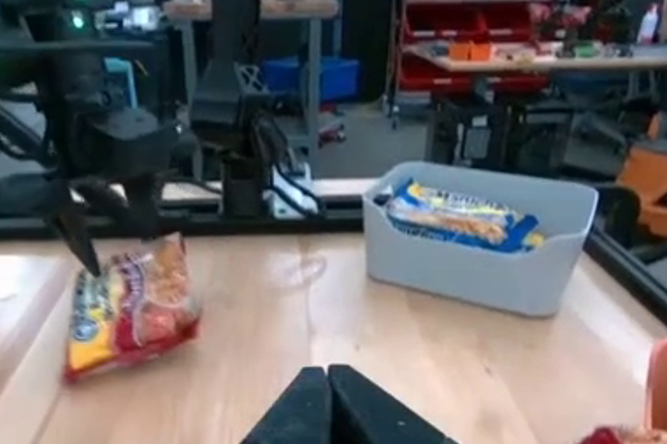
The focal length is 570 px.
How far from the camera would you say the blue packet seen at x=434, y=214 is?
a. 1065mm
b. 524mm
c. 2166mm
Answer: b
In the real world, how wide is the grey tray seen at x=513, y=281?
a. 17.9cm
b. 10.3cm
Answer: a
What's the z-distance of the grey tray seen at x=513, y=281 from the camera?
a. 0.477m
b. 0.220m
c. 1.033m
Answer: a
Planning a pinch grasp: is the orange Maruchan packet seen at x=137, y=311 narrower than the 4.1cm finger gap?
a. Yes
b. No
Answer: b
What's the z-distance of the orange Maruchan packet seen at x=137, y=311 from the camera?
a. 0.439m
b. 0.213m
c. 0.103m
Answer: a
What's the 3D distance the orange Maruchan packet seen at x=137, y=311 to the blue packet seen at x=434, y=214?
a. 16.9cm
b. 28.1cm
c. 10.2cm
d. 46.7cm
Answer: b
